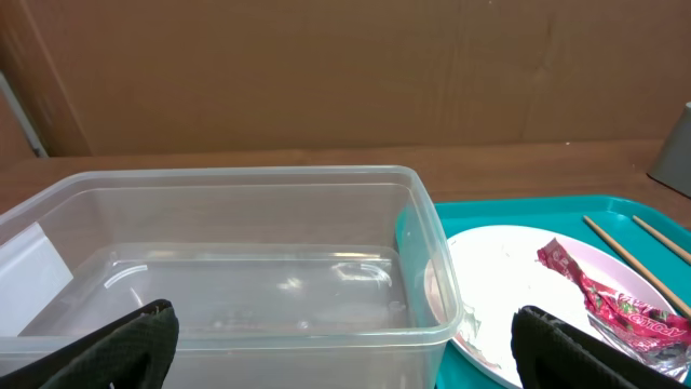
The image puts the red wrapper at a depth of 24.8 cm.
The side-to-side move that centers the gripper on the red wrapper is 21.8 cm right.
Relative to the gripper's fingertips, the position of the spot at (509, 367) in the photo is lower.
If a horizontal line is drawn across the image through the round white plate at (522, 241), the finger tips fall below it.
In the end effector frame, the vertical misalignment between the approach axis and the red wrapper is 12.4 cm down.
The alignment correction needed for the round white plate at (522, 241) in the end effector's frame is 18.2 cm right and 13.0 cm down.
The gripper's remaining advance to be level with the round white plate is 23.4 cm.
